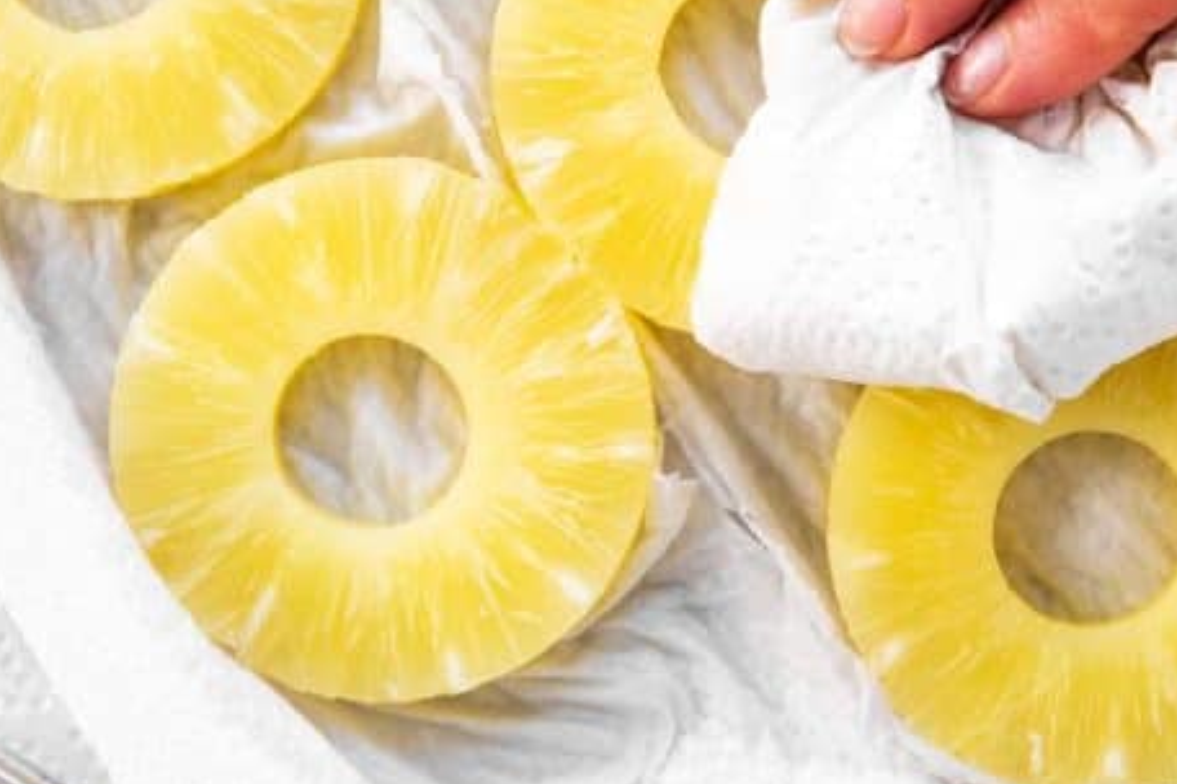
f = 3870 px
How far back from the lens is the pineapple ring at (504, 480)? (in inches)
That's 22.6 in.
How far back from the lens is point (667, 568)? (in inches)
That's 23.6 in.
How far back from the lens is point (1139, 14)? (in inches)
That's 21.2 in.
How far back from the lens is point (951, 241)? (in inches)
That's 21.6 in.
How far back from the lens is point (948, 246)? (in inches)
That's 21.6 in.
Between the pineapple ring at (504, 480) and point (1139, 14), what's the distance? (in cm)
11.8 cm
